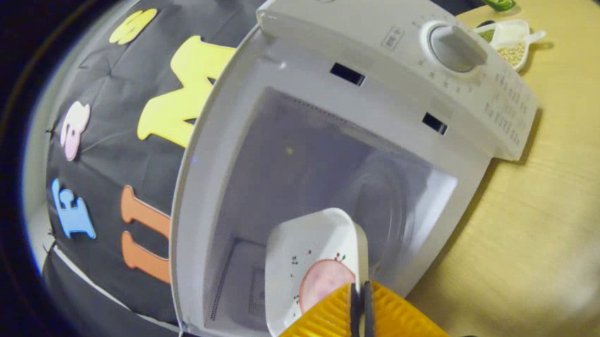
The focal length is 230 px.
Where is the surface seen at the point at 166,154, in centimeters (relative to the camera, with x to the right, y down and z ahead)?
(-37.3, -5.5, 54.4)

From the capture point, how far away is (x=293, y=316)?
177 mm

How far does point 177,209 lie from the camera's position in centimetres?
14.2

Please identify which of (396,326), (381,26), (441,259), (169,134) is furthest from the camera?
(169,134)

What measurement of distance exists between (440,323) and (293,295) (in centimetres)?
15.9

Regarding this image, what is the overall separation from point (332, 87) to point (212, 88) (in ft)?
0.26

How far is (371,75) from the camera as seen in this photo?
13.7cm

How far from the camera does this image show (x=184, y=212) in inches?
5.68

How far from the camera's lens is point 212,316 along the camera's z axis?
0.634 feet

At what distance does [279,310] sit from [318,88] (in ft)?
0.77

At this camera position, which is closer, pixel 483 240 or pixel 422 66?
pixel 422 66

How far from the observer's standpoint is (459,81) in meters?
0.11

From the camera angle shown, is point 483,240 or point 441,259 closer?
point 483,240

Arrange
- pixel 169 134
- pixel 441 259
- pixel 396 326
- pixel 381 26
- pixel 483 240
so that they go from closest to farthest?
pixel 396 326
pixel 381 26
pixel 483 240
pixel 441 259
pixel 169 134

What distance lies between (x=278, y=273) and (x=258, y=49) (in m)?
0.24

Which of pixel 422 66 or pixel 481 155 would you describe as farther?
pixel 481 155

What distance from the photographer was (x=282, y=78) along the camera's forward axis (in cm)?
13.6

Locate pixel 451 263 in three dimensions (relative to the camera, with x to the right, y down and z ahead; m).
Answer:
(0.152, 0.110, 0.175)

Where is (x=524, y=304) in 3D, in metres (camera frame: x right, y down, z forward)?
(0.165, 0.115, 0.074)

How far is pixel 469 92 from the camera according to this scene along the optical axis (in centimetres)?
11.4

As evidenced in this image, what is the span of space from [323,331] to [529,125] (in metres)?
0.24

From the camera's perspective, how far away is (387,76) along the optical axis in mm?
131

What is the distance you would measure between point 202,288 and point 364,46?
239 mm
